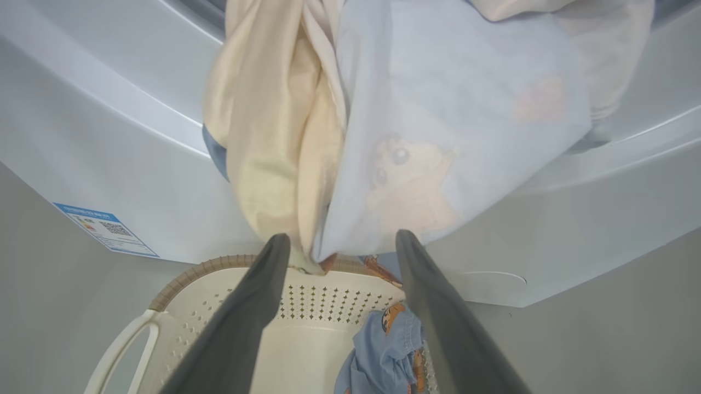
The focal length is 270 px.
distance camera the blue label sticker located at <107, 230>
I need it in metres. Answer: 0.279 m
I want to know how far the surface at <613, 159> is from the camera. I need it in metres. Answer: 0.154 m
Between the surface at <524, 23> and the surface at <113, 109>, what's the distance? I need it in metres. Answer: 0.222 m
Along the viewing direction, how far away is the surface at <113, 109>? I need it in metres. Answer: 0.158 m
